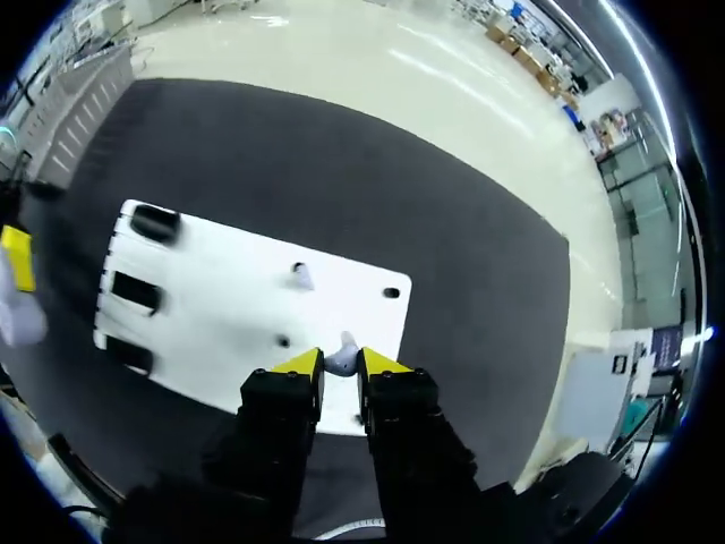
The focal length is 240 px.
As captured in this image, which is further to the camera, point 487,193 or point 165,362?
point 487,193

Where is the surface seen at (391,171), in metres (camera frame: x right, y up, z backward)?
(0.045, 0.098, -0.237)

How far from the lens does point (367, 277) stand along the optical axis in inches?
8.18

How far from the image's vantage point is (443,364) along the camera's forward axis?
213 mm

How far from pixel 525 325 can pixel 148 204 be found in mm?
458

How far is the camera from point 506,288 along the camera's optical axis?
0.814 feet

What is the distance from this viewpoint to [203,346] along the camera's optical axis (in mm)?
164

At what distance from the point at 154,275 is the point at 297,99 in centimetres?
24.2

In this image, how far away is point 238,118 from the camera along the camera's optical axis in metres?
0.206

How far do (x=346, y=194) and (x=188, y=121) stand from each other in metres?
0.207

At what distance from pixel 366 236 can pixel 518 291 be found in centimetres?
21.4

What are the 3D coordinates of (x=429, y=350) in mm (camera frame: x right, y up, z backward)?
(78, -83, -212)

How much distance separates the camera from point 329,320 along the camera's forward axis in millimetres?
193

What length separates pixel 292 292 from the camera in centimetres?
19.0

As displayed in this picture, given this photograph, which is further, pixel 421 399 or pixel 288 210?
pixel 288 210

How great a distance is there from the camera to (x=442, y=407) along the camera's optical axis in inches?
8.05

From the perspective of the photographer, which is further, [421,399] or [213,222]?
[213,222]

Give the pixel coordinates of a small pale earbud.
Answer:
(341, 358)
